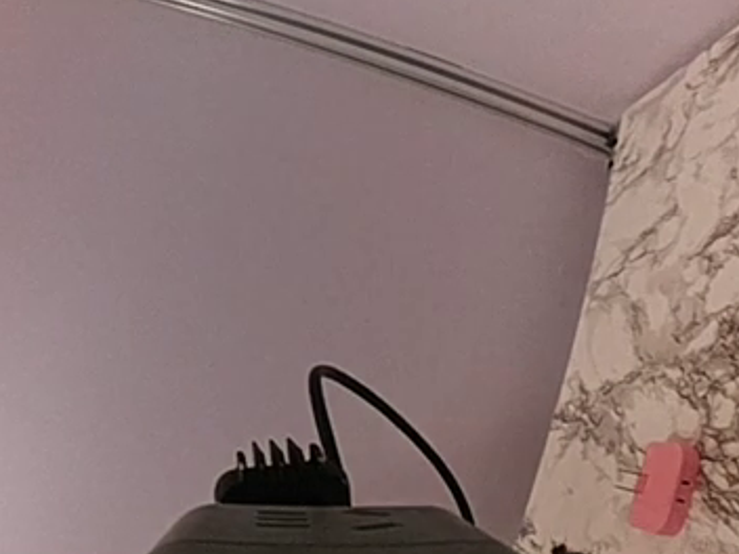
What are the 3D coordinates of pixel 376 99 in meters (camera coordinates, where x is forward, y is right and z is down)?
(0.849, 0.010, -0.212)

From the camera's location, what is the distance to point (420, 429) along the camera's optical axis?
795 mm

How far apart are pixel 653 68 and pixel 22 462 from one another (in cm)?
80.3

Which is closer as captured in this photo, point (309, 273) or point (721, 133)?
point (721, 133)

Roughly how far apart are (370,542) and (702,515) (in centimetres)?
42.1

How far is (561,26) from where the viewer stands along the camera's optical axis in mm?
691

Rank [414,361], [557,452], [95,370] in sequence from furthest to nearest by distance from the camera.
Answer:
[414,361], [95,370], [557,452]

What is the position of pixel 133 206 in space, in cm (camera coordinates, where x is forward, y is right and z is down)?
(78.2, -26.5, -7.8)

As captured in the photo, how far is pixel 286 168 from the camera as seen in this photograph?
0.818 metres

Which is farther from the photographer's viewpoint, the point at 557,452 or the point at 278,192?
the point at 278,192

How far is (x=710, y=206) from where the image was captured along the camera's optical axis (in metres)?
0.545

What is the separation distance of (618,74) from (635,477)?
43.4 cm

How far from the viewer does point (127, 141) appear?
2.601 feet

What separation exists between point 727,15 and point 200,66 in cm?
58.4

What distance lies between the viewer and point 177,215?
2.587ft

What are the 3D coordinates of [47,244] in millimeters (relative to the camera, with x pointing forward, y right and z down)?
(759, -362, -35)

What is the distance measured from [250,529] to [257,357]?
687 millimetres

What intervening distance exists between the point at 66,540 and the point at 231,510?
2.352 ft

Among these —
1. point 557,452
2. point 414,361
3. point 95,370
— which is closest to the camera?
point 557,452

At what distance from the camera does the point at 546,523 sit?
25.73 inches

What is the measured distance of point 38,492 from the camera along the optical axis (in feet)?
2.343

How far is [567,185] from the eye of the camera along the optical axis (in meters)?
0.870

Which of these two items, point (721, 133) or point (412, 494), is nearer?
point (721, 133)
